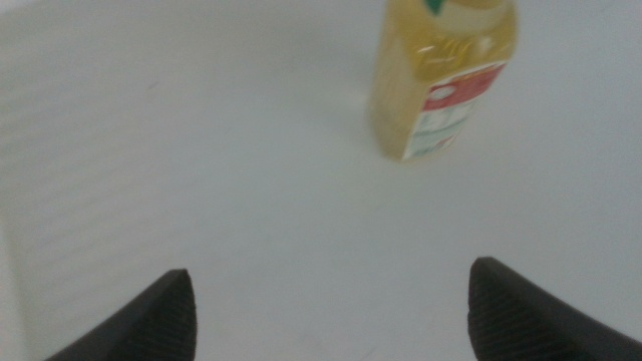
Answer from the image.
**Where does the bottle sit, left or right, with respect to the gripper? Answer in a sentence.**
For the bottle, it's right.

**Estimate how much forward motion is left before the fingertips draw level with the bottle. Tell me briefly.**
Something like 12.3 centimeters.

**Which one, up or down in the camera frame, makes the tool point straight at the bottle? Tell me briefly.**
Up, in the camera frame.

